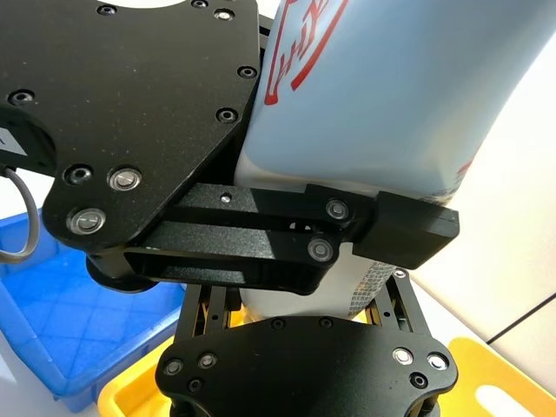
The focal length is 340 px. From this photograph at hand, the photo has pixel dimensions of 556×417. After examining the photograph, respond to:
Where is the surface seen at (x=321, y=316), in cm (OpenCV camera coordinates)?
(1.5, 3.8, 11.9)

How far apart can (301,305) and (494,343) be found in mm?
505

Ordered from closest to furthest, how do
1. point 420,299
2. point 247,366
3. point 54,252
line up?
point 247,366, point 54,252, point 420,299

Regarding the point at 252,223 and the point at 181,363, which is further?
the point at 181,363

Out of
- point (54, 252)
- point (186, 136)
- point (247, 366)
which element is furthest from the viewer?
point (54, 252)

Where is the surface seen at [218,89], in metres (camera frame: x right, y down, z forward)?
(-0.013, -0.025, 0.071)

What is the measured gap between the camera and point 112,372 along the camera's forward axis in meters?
0.252

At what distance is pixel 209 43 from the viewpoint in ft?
0.259

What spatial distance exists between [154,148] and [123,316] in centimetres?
33.8

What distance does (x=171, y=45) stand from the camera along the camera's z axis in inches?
3.00

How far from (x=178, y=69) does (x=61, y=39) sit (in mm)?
24

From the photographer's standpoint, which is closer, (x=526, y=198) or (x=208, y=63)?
(x=208, y=63)

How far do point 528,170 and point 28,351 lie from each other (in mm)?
514

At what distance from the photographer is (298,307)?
0.401ft

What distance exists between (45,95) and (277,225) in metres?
0.051

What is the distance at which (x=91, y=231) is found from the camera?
2.05 inches

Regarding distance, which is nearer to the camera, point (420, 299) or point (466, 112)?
point (466, 112)

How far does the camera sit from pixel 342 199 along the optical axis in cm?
8.0

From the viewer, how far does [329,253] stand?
74 mm

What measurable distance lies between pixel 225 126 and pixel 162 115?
0.012 metres

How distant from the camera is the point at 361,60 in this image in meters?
0.065

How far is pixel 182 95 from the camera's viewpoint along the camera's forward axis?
0.068m

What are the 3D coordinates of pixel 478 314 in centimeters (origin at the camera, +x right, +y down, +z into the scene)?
(28.9, 15.7, 49.3)
